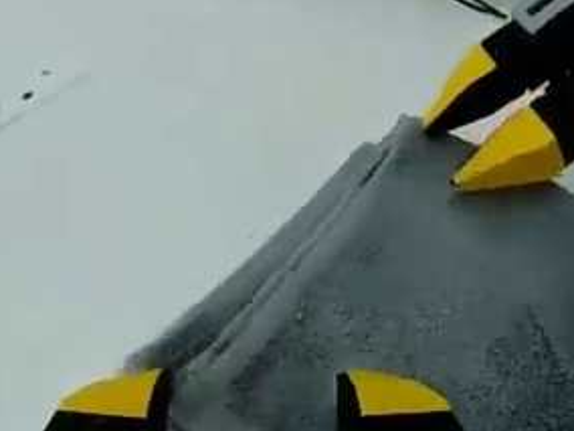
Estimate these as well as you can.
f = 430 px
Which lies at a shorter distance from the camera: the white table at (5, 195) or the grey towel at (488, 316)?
The grey towel.
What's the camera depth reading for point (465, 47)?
Roughly 356 mm.
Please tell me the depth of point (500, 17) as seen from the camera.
Roughly 420 mm.
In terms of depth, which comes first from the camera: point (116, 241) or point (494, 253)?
Point (494, 253).
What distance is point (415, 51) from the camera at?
Roughly 343 mm.
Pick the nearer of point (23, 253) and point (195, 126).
Point (23, 253).
